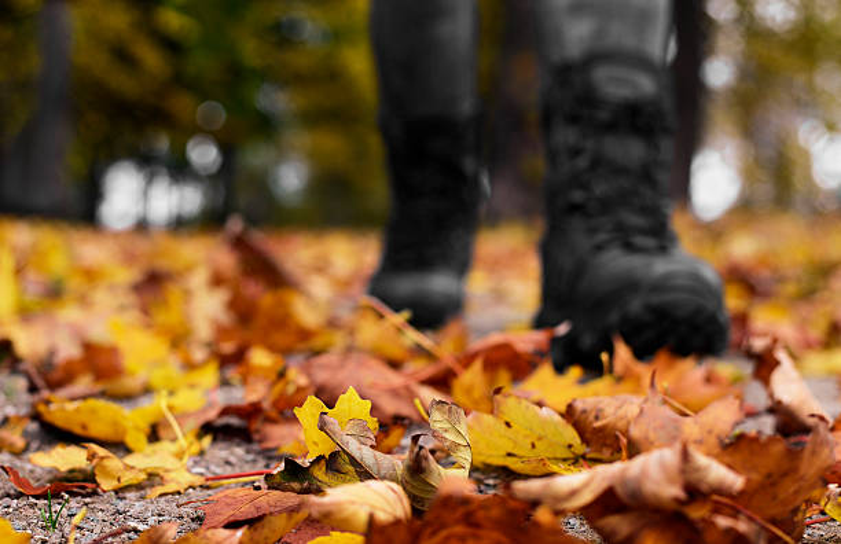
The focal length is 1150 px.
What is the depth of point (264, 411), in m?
0.830
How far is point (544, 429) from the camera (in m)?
0.680
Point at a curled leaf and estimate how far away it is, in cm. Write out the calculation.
Position in the image: (360, 506)
Endpoints: (309, 510), (408, 502)
Size in the image = sqrt((408 - 309)**2 + (510 - 502)**2) = 99 px
True size ~ 4.8 cm
Depth = focal length * true size / size in the image = 1150 * 4.8 / 99 = 55.8 cm
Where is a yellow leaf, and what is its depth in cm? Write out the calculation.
Position in the image: (524, 437)
Endpoints: (467, 425), (583, 451)
Size in the image = sqrt((583 - 467)**2 + (451 - 425)**2) = 119 px
True size ~ 7.0 cm
Depth = focal length * true size / size in the image = 1150 * 7.0 / 119 = 67.6 cm
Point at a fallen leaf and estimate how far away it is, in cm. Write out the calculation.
Position in the image: (368, 383)
Endpoints: (304, 363), (444, 399)
Size in the image = sqrt((444 - 304)**2 + (399 - 363)**2) = 145 px
True size ~ 10.9 cm
Depth = focal length * true size / size in the image = 1150 * 10.9 / 145 = 86.4 cm
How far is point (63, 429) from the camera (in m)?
0.824
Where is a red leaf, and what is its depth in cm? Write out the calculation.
Position in the image: (246, 506)
Endpoints: (198, 507), (303, 499)
Size in the image = sqrt((303 - 198)**2 + (507 - 499)**2) = 105 px
True size ~ 5.7 cm
Depth = focal length * true size / size in the image = 1150 * 5.7 / 105 = 62.4 cm
